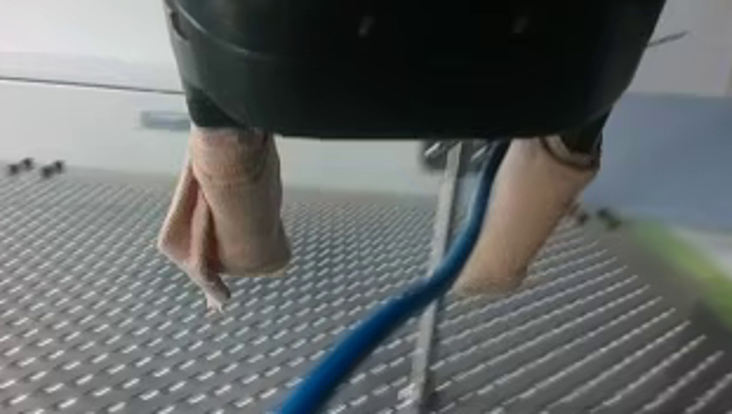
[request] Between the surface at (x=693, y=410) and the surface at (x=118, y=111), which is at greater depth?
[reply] The surface at (x=118, y=111)
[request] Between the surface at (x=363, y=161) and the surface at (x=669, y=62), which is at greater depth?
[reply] The surface at (x=669, y=62)
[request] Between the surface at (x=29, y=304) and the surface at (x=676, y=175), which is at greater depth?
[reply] The surface at (x=676, y=175)
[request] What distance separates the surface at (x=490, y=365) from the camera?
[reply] Approximately 0.368 m
